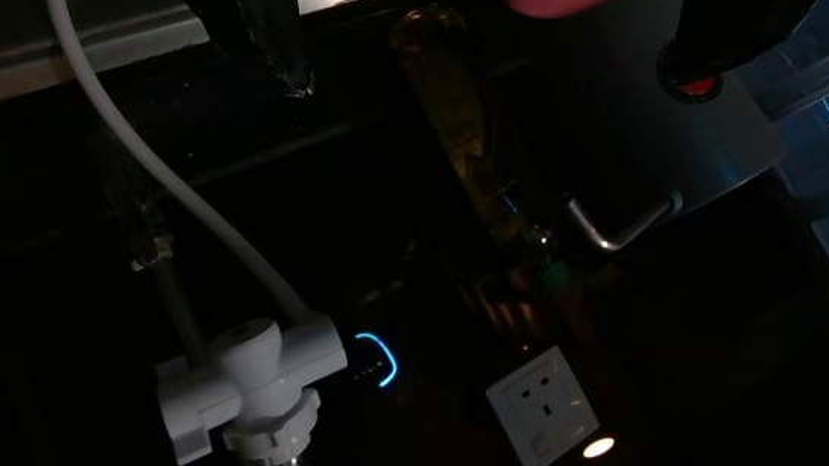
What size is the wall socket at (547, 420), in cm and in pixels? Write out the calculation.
Actual size ≈ 7.8 cm
Edges: (519, 370), (565, 452)
Size in the image = √((565 - 519)² + (452 - 370)²) = 94 px
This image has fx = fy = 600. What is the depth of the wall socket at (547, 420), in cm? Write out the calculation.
Distance from the camera = focal length · actual size / size in the image = 600 · 7.8 / 94 = 49.8 cm
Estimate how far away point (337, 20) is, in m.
0.49
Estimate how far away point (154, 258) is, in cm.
40.7
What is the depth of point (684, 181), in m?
0.40
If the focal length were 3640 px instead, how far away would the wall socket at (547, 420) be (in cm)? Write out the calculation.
Distance from the camera = focal length · actual size / size in the image = 3640 · 7.8 / 94 = 302.0 cm
